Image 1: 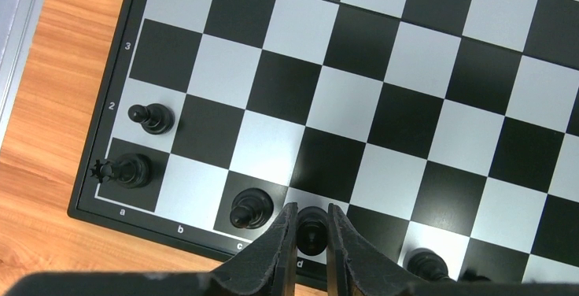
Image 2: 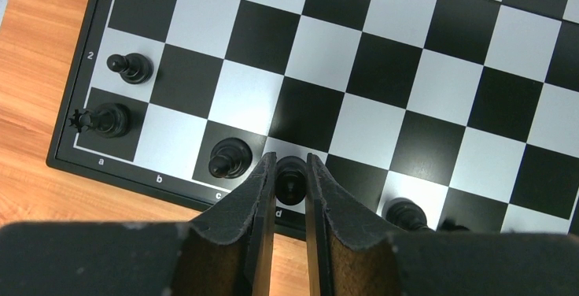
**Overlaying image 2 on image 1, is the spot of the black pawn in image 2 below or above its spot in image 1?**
above

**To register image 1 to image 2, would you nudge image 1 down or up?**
up

